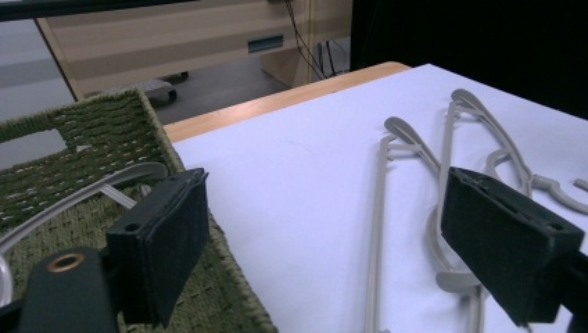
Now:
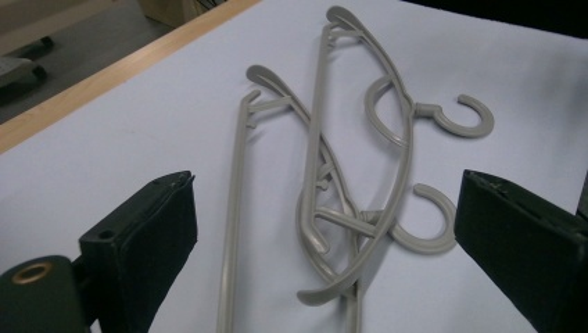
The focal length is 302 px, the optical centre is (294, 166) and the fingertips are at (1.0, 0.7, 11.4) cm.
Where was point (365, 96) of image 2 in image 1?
[487, 159]
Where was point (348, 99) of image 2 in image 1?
[469, 160]
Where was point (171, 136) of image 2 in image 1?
[321, 152]
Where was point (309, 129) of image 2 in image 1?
[440, 171]
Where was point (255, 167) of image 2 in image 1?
[389, 189]
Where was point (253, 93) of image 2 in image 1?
[391, 136]
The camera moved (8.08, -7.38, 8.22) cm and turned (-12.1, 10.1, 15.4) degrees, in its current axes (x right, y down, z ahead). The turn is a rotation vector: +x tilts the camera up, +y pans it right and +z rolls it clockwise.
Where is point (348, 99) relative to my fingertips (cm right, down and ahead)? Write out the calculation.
Match in image 1: (469, 160)
Lens distortion: small
Without the rotation = (469, 160) rotated by (12.1, -10.1, -15.4) degrees = (394, 60)
Disparity in x = 394 − 348 = 46 px
Pixels from centre = 394 − 294 = 100 px
Depth = (focal length × move right − pixels from centre × move ahead) / disparity = (302 × 8.08 − 100 × 8.22) / 46 = (2440.16 − 822) / 46 = 1618.16 / 46 = 35.2 cm
Right of the camera = (x − centre x) × depth / focal length = (348 − 294) × 35.2 / 302 = 6.3 cm
Down from the camera = (y − centre y) × depth / focal length = (99 − 166) × 35.2 / 302 = -7.8 cm
From the fingertips = (right, down, depth) − fingertips = (6.3, -7.8, 35.2) − (1.0, 0.7, 11.4) = (5.3, -8.5, 23.8) cm
Between the fingers? no
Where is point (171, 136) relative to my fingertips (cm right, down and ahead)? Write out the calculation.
Match in image 1: (321, 152)
Lens distortion: small
Without the rotation = (321, 152) rotated by (12.1, -10.1, -15.4) degrees = (254, 87)
Disparity in x = 254 − 171 = 83 px
Pixels from centre = 254 − 294 = -40 px
Depth = (focal length × move right − pixels from centre × move ahead) / disparity = (302 × 8.08 − (-40) × 8.22) / 83 = (2440.16 − (-328.8)) / 83 = 2768.96 / 83 = 33.4 cm
Right of the camera = (x − centre x) × depth / focal length = (171 − 294) × 33.4 / 302 = -13.6 cm
Down from the camera = (y − centre y) × depth / focal length = (136 − 166) × 33.4 / 302 = -3.3 cm
From the fingertips = (right, down, depth) − fingertips = (-13.6, -3.3, 33.4) − (1.0, 0.7, 11.4) = (-14.6, -4.0, 22.0) cm
Between the fingers? no
